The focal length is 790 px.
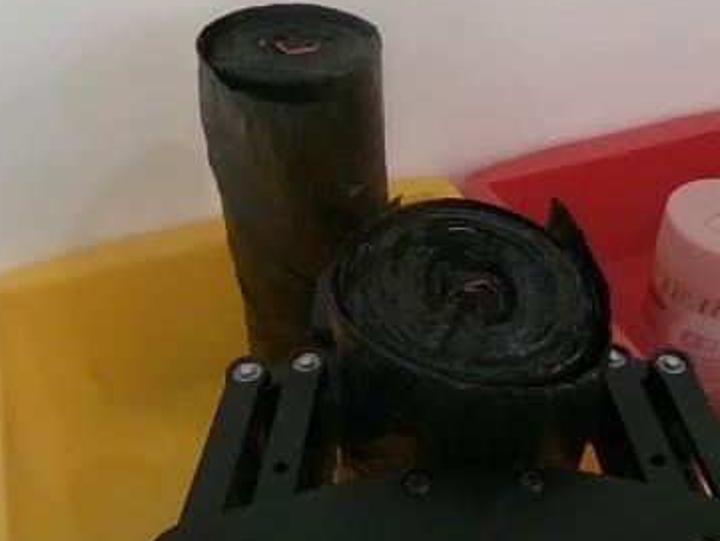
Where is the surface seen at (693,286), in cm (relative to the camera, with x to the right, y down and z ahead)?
(12.4, 0.6, 28.4)

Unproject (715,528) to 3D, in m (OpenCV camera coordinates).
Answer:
(0.050, 0.037, 0.109)

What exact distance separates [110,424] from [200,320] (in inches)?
2.00

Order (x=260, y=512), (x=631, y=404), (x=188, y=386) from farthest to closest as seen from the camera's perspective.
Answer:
(x=188, y=386)
(x=631, y=404)
(x=260, y=512)

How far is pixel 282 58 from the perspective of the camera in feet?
0.67

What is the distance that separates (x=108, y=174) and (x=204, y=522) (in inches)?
7.52

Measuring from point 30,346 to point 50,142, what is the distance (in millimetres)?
73

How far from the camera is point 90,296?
29.1 centimetres

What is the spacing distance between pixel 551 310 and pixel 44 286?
0.20 metres

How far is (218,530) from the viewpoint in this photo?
116 millimetres

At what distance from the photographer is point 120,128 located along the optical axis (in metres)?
0.28

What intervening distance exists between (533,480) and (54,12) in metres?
0.21

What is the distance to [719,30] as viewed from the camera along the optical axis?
343 millimetres

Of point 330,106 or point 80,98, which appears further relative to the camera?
point 80,98

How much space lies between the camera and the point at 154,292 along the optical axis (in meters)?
0.30

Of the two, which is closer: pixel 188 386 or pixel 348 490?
pixel 348 490

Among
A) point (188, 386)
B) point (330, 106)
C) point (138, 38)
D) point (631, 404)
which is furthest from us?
point (188, 386)

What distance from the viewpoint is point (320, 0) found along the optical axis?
272mm

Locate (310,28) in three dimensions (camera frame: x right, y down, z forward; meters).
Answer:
(-0.014, -0.067, 0.217)

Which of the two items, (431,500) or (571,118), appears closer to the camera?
(431,500)

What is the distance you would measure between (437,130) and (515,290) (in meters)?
0.19

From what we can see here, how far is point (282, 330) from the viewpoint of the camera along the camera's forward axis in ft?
0.78

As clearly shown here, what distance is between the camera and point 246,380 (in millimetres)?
145
